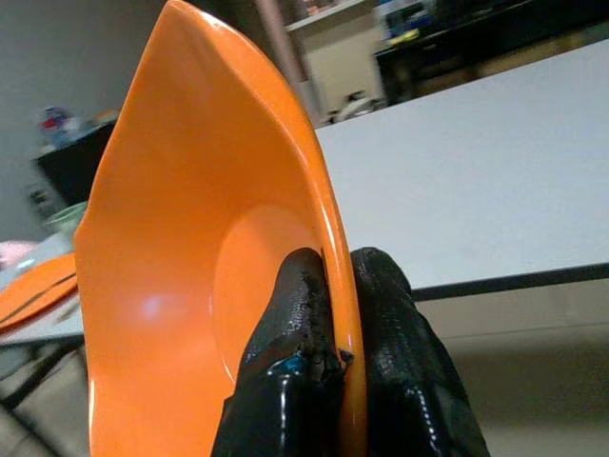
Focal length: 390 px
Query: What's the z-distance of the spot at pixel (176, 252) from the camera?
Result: The spot at pixel (176, 252) has a depth from the camera of 0.183 m.
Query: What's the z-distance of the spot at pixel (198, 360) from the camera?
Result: The spot at pixel (198, 360) has a depth from the camera of 0.179 m.
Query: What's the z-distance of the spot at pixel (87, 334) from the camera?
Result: The spot at pixel (87, 334) has a depth from the camera of 0.190 m.
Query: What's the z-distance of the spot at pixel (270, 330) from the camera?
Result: The spot at pixel (270, 330) has a depth from the camera of 0.064 m.
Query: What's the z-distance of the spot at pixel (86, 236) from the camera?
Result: The spot at pixel (86, 236) has a depth from the camera of 0.187 m.
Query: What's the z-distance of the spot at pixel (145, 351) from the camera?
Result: The spot at pixel (145, 351) has a depth from the camera of 0.188 m.
